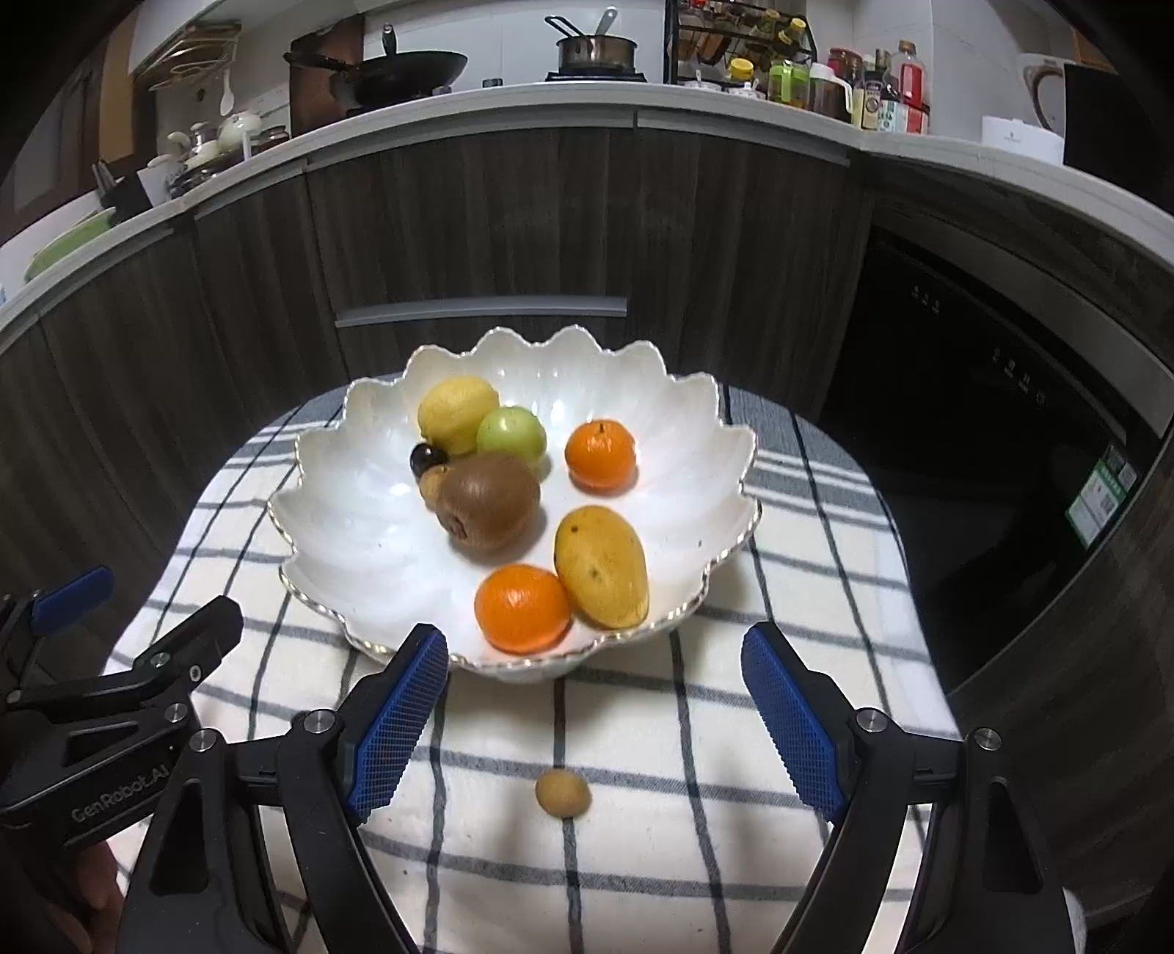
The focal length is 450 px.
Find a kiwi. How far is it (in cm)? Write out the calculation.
Position in the image: (486, 501)
Edges: (458, 541), (514, 456)
Size in pixels = sqrt((514 - 458)^2 + (541 - 456)^2) = 102 px
Actual size ≈ 5.7 cm
Depth = focal length * actual size / size in pixels = 450 * 5.7 / 102 = 25.1 cm
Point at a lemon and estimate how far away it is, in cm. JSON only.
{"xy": [454, 405], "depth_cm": 29.3}
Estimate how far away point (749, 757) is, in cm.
18.4
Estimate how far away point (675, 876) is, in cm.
14.4
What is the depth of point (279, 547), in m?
0.269
